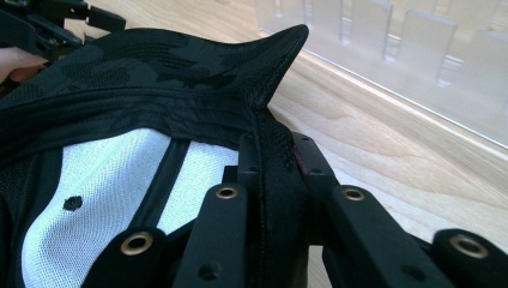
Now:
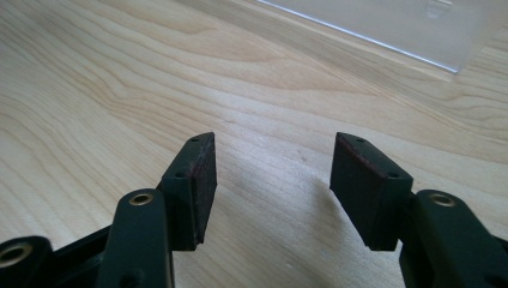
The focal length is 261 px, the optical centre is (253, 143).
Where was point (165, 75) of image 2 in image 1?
hidden
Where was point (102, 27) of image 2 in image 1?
hidden
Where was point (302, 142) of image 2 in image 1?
hidden
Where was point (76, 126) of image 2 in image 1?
hidden
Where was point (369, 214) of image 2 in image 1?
on the gripper
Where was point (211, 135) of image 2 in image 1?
hidden
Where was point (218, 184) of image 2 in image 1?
hidden
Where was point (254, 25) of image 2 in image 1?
[390, 118]
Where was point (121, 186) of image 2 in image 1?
hidden
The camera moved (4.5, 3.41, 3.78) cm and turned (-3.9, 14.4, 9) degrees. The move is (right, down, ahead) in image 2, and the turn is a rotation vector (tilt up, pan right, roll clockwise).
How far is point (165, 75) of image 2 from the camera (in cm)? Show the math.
Same point in image 1: hidden, so can't triangulate
Depth ≈ 15.4 cm
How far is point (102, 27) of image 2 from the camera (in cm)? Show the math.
Same point in image 1: hidden, so can't triangulate
Depth ≈ 17.7 cm
